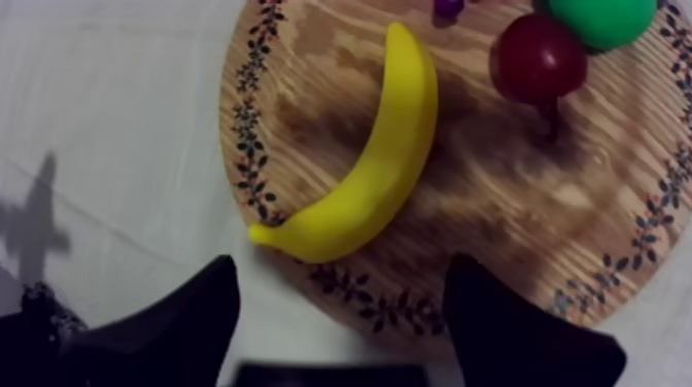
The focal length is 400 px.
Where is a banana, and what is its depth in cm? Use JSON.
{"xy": [330, 229], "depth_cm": 20.1}
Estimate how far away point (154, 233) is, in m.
0.278
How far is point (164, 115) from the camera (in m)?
0.278
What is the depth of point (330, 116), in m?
0.237
